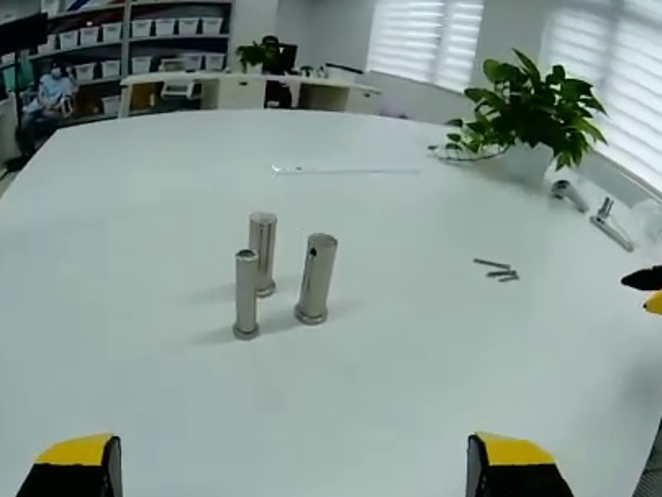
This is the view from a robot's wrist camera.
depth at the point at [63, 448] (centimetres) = 7
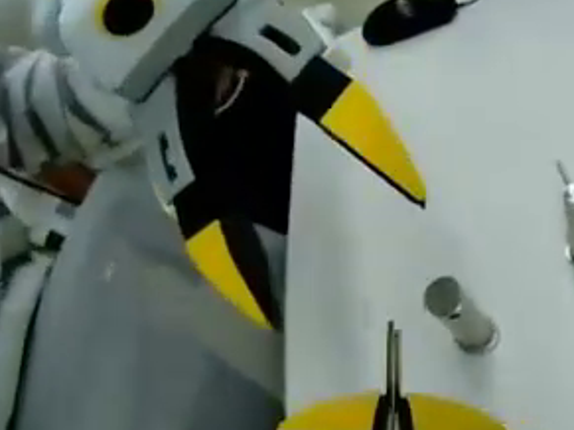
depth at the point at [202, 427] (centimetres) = 26
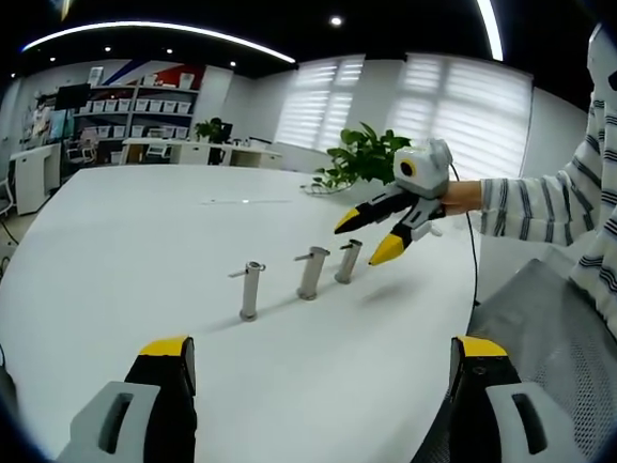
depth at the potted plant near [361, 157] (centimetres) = 89
